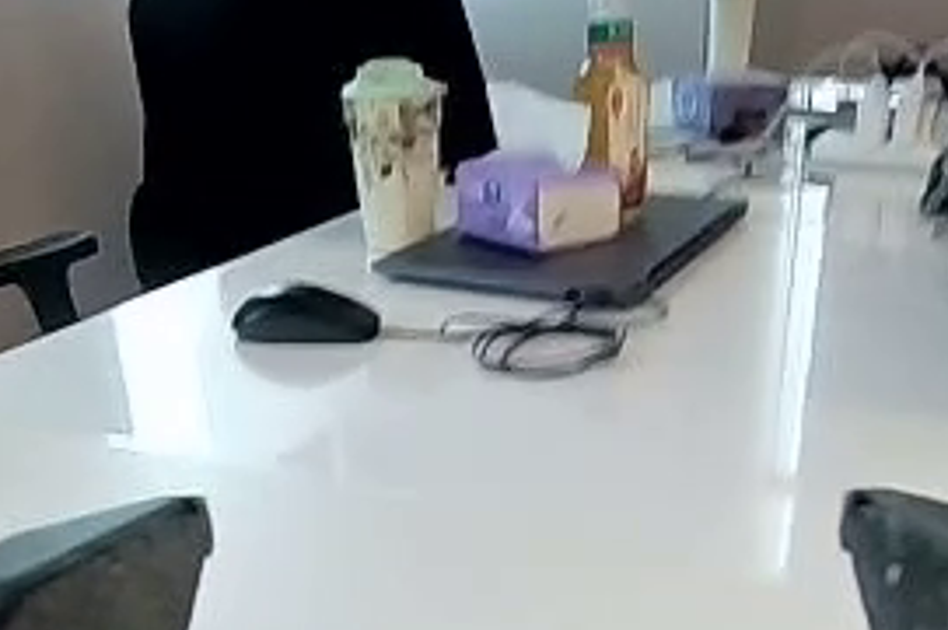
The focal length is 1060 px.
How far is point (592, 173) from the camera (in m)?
0.88
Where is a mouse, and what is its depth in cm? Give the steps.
Pixel: (299, 313)
Edge pixels: (240, 311), (379, 317)
Apparent size = √((379 − 240)² + (317 − 311)²) = 139 px
Physical size ≈ 9.8 cm
Depth = focal length × physical size / apparent size = 1060 × 9.8 / 139 = 74.7 cm
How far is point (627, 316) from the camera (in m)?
0.79
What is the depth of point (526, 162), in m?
0.88
